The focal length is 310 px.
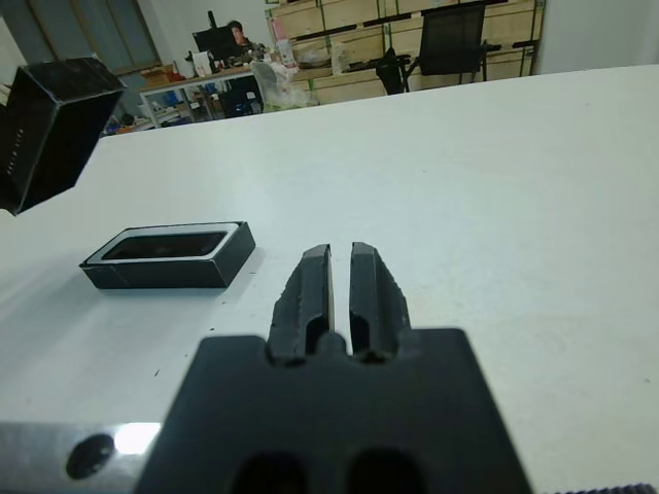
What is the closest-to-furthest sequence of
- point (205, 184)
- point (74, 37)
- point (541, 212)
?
point (541, 212)
point (205, 184)
point (74, 37)

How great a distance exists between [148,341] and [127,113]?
4.919 meters

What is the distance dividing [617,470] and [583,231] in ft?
0.478

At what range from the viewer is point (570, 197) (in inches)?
8.85

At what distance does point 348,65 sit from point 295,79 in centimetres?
45.7

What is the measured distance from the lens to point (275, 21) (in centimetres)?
253.0

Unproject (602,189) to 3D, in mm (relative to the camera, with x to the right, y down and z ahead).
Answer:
(196, -55, 225)

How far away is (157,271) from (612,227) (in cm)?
29.7

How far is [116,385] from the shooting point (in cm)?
15.7

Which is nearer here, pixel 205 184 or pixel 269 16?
pixel 205 184

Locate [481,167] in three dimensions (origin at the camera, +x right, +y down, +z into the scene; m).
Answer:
(0.132, -0.091, 0.286)

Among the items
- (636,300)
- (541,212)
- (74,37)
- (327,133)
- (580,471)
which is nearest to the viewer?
(580,471)

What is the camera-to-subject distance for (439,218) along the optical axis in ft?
0.753

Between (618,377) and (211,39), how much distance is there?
4540 mm

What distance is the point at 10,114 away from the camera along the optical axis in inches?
6.98

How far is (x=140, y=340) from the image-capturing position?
0.180 meters

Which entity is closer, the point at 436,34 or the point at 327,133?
the point at 327,133

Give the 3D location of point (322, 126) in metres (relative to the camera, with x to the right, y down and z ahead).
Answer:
(-0.029, -0.229, 0.508)

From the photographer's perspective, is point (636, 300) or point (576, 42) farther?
point (576, 42)

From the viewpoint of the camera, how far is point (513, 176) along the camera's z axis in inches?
10.33

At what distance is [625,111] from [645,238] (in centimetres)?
27.1

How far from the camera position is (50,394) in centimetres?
15.9

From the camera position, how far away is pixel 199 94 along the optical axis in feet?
12.062
